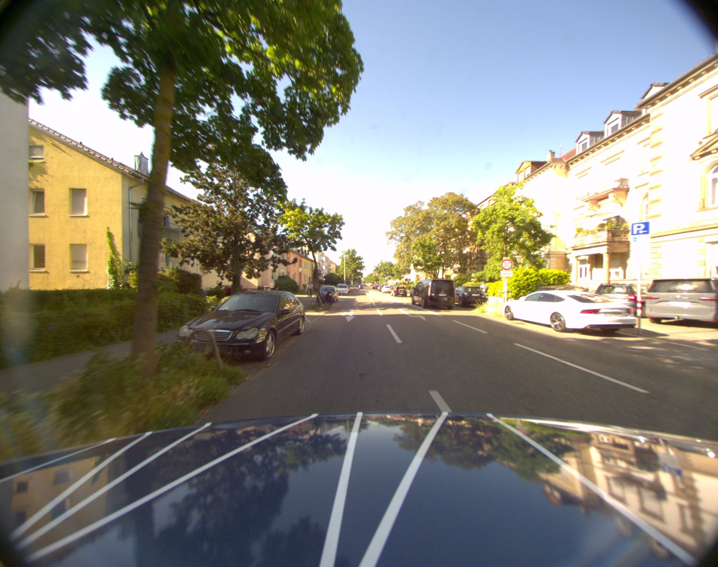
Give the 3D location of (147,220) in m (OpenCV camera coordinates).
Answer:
(-2.64, -0.81, 3.14)

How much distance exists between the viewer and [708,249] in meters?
13.1

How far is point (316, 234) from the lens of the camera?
1479cm

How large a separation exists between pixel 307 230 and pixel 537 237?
12.2m

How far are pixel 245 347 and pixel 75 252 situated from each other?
1721 cm

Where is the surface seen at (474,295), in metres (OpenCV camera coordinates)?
(7.89, 0.66, 17.48)

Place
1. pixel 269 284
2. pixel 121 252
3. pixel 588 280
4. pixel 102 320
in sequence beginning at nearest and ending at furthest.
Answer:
pixel 102 320 < pixel 121 252 < pixel 588 280 < pixel 269 284

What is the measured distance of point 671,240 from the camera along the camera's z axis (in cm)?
1455

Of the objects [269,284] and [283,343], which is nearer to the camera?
[283,343]

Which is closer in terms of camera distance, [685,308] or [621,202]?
[685,308]

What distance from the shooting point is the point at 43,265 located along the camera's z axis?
16814 millimetres

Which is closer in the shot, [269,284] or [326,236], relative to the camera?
[326,236]

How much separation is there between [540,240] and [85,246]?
24.7 meters

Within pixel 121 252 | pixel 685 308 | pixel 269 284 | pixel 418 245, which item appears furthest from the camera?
pixel 269 284

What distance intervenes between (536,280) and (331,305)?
51.4 ft

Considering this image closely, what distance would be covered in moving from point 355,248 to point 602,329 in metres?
47.9

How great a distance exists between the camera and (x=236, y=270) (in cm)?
1585

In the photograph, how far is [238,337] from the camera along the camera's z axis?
17.3ft

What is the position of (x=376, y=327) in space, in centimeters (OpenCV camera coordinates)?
(65, 163, 1006)

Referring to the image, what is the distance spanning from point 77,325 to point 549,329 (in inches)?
544

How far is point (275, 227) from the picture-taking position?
21.4 meters

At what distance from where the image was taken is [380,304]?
20.5 metres

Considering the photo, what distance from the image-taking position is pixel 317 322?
1129 cm
